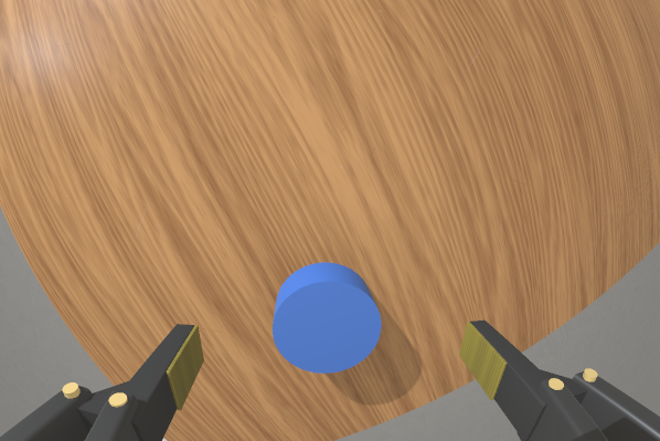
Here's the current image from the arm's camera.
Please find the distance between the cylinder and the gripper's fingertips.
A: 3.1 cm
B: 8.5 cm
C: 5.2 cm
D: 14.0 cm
C
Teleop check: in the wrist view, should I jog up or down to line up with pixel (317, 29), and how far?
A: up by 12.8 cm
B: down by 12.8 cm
A
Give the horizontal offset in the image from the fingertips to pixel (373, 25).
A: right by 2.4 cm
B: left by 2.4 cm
A
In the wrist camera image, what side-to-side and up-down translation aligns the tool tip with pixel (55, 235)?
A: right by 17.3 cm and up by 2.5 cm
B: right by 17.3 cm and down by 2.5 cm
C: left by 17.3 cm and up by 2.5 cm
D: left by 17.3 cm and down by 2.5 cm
C
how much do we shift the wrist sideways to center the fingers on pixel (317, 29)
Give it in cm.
Left by 0.4 cm.
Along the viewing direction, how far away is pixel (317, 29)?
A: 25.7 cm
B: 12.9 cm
B
